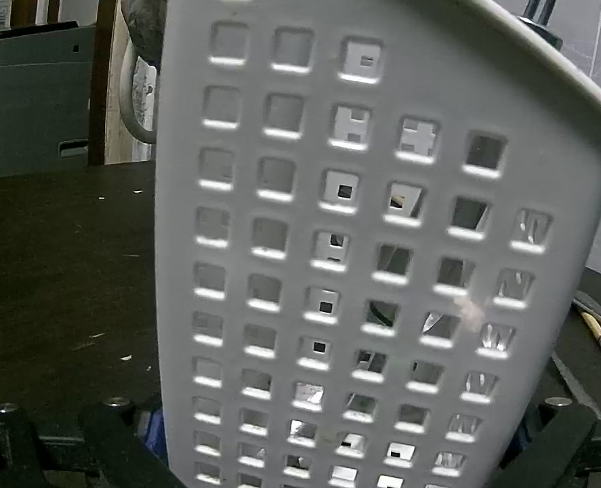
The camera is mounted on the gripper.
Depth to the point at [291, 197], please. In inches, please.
3.1 in.

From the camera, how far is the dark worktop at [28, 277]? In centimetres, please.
27.9 cm, roughly.

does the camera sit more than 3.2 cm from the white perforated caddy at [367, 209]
Yes.

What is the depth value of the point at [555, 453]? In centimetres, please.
7.2 cm.

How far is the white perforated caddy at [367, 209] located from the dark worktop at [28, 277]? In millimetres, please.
Around 270 mm, point to point.

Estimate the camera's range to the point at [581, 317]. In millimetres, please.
Its depth is about 321 mm.

